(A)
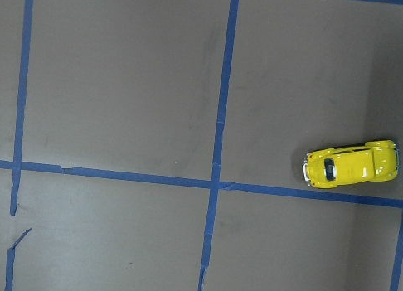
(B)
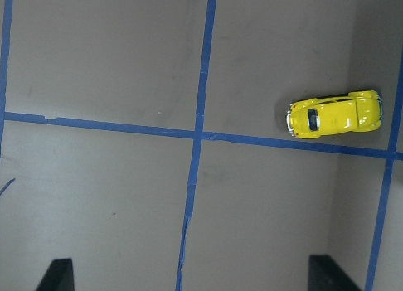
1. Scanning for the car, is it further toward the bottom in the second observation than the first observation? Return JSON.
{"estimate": "no"}
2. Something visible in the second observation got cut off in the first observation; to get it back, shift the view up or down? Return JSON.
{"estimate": "down"}
